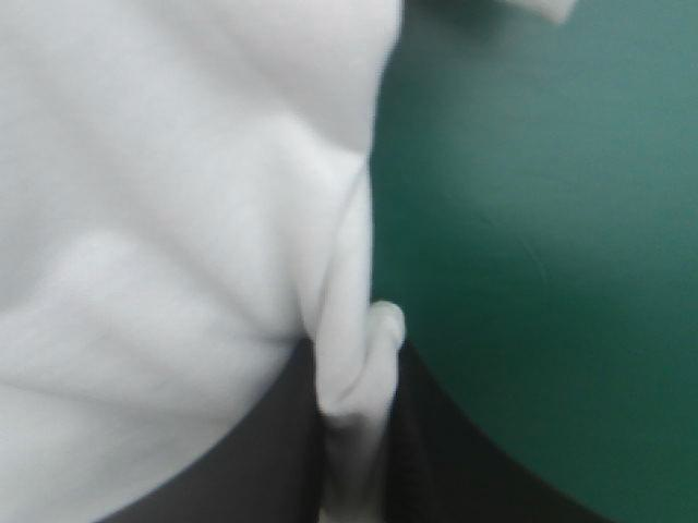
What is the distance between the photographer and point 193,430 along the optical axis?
0.401 feet

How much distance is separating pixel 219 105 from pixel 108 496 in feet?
0.32

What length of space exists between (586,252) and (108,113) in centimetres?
9.4

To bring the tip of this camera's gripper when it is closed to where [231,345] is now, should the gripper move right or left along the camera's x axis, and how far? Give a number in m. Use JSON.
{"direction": "left", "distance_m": 0.026}

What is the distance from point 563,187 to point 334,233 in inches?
1.68

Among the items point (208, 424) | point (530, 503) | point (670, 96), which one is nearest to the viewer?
point (530, 503)

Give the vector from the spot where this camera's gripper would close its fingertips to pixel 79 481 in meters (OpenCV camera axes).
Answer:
(-0.065, 0.026, 0.006)

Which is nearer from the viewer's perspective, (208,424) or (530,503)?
(530,503)

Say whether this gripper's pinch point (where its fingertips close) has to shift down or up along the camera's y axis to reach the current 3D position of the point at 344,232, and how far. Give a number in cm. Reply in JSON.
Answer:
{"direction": "up", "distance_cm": 3.3}

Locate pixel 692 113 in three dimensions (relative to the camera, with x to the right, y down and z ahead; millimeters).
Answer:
(58, -21, 92)

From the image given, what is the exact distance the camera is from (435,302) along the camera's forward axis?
4.25 inches

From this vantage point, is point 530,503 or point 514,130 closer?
point 530,503

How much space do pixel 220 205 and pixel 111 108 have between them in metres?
0.03

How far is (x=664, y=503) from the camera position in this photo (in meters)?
0.12

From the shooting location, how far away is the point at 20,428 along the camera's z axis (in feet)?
0.41

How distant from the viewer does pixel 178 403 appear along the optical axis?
118 millimetres

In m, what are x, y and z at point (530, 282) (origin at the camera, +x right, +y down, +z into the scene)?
(0.036, 0.009, 0.105)

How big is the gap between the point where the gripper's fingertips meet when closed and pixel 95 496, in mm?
69

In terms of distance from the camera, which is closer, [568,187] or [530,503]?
[530,503]

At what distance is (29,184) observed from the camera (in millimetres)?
107

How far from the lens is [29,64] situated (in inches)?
3.90

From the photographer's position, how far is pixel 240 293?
4.33 inches

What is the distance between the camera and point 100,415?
0.12 m

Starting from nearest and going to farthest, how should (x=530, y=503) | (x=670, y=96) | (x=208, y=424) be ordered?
(x=530, y=503) < (x=670, y=96) < (x=208, y=424)

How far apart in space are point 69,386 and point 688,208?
0.13 m

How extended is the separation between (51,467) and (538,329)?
4.51 inches

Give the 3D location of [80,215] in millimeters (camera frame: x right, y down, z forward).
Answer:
(-54, -4, 109)
